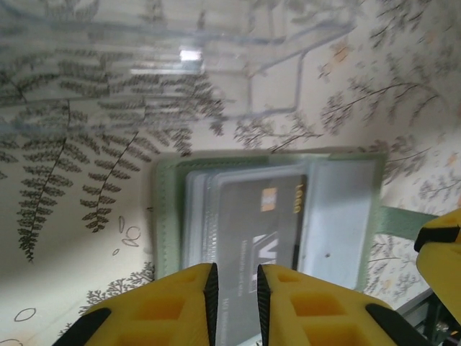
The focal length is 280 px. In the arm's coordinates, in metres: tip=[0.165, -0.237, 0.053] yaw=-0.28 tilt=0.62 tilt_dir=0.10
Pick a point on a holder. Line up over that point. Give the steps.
Holder: at (216, 65)
Where the gripper would land: (191, 235)
Gap right in the picture ≈ 0.018 m
Gap up in the picture ≈ 0.073 m
Picture right, in the arm's axes = (cos(yaw), sin(yaw)) = (cos(-0.28), sin(-0.28)) = (0.961, -0.276)
Picture up, in the arm's axes = (-sin(yaw), cos(yaw)) = (0.276, 0.961)
Move = gap right × picture right + gap up × picture up = 0.018 × (0.961, -0.276) + 0.073 × (0.276, 0.961) = (0.037, 0.065) m
Goal = tip + move = (0.165, -0.237) + (0.037, 0.065) = (0.202, -0.172) m
Distance to move = √(0.037² + 0.065²) = 0.075 m
Lined up to begin with (within 0.02 m)? 0.075 ≥ 0.02, so no
